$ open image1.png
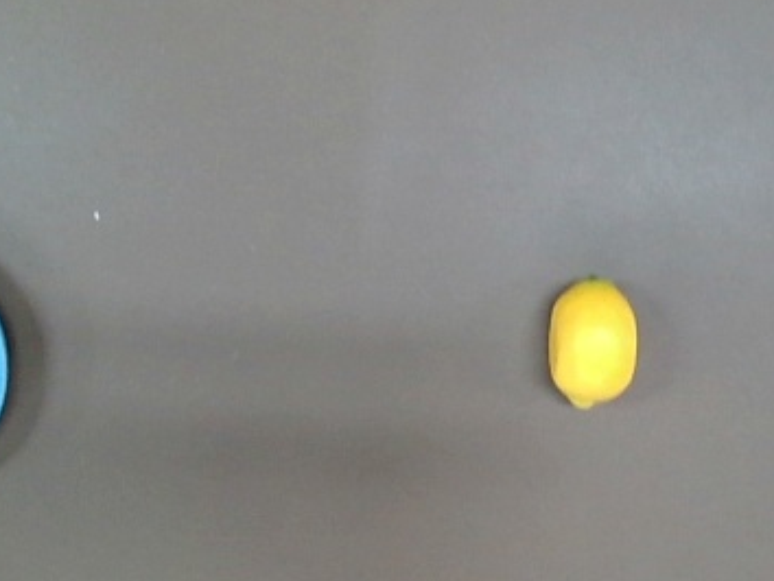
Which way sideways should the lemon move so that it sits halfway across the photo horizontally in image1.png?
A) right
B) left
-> B
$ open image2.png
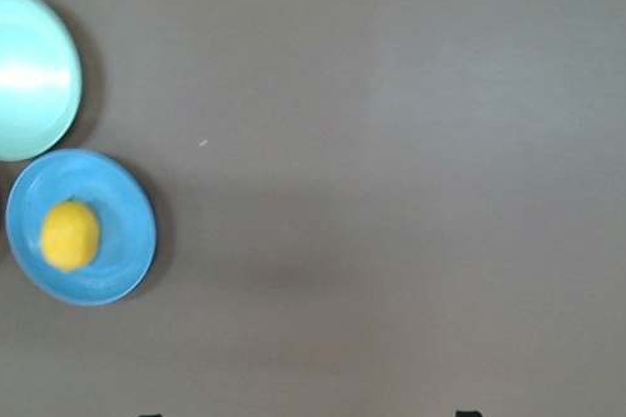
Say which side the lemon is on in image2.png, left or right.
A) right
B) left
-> B
